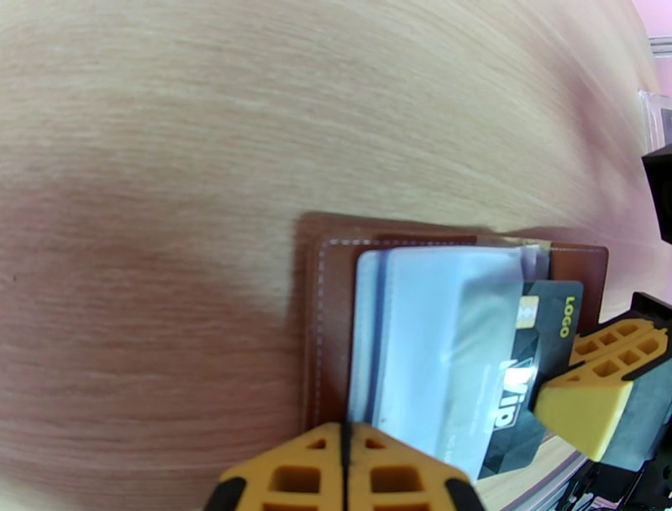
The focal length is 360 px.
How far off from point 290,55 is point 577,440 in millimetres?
155

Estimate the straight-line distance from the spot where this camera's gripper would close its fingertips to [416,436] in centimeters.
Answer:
2.2

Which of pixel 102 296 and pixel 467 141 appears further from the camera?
pixel 467 141

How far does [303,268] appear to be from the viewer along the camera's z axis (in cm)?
8.4

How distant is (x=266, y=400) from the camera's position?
3.31 inches

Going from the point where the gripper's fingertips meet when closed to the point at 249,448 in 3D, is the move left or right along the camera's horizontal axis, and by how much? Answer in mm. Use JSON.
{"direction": "left", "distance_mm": 27}

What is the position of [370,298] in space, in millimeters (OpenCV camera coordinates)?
(7, 9, 86)

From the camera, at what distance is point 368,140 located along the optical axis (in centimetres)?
8.8

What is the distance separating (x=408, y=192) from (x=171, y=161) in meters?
0.062

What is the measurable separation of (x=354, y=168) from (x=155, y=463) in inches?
3.68

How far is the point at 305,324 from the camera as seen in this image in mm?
86

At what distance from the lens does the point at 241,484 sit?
58 mm

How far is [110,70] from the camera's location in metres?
0.055

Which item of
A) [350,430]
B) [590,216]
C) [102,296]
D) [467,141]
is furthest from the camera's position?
[590,216]

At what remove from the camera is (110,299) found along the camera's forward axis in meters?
0.063

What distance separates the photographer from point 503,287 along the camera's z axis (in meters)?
0.099

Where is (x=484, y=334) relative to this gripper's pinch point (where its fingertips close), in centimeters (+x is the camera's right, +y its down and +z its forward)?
(4.1, -2.7, 0.9)

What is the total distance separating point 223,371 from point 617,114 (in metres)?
0.300

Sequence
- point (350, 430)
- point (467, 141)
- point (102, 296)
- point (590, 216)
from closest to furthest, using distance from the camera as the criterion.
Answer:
point (102, 296)
point (350, 430)
point (467, 141)
point (590, 216)

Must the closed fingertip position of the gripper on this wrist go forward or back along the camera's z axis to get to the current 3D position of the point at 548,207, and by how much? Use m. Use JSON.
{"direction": "forward", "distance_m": 0.043}

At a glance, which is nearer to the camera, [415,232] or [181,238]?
[181,238]

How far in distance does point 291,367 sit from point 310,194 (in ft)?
0.141

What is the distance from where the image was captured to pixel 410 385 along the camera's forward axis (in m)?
0.093

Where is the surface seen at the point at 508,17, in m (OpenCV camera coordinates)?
(0.074, -0.108, 0.112)

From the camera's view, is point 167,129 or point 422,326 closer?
point 167,129

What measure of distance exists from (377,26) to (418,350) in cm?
9.2

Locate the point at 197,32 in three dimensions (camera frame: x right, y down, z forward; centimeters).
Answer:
(-3.3, -5.3, 6.3)
